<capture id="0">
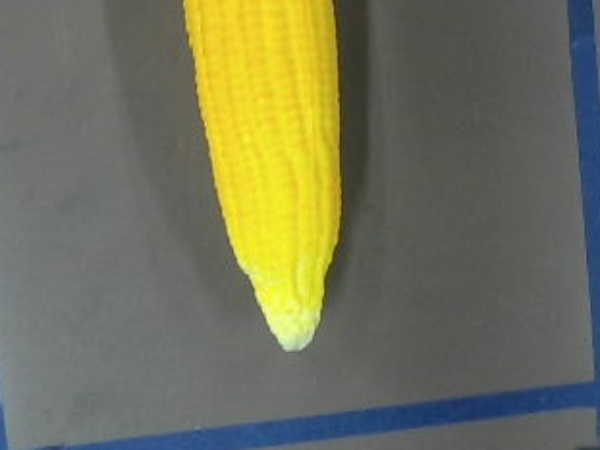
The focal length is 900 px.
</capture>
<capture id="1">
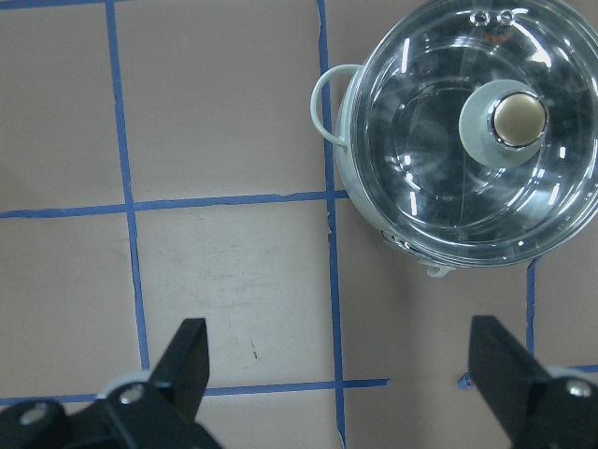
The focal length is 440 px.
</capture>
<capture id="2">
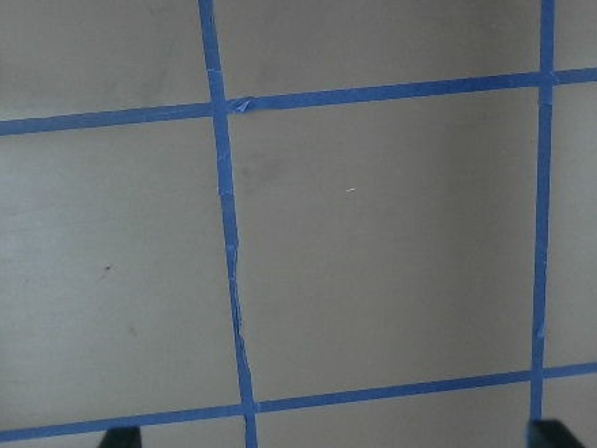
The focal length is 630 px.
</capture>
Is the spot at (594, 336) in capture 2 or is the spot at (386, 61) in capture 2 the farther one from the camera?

the spot at (594, 336) in capture 2

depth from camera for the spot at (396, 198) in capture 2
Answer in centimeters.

around 47.6 centimetres

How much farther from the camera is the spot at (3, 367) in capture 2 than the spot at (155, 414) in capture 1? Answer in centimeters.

39.0 centimetres

